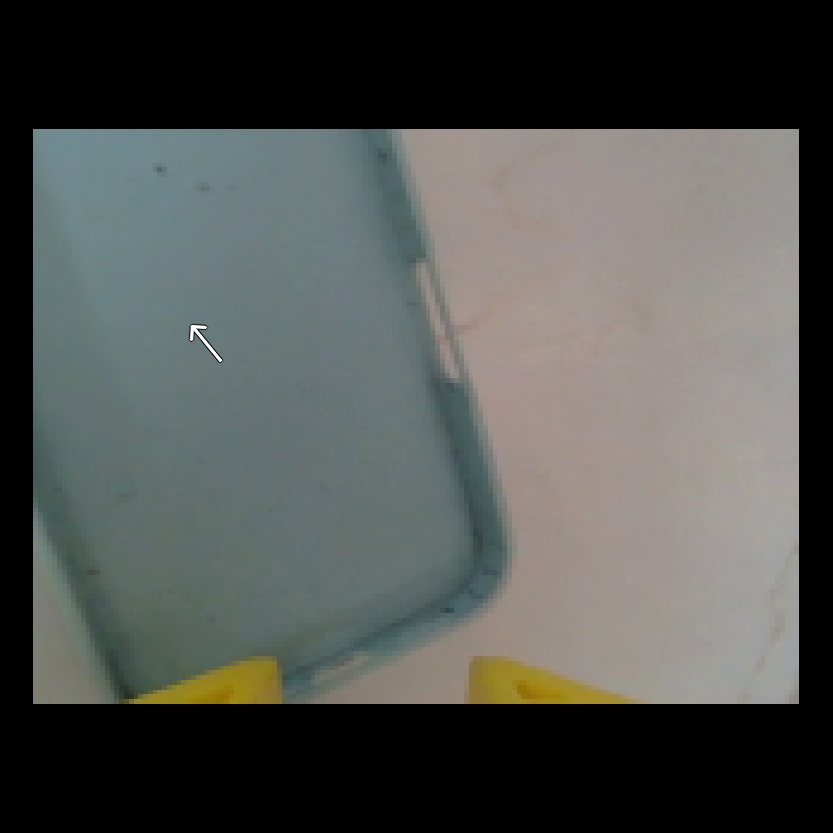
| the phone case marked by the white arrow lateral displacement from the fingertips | Left: 0.030 meters. |
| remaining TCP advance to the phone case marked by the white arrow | 0.039 meters. |
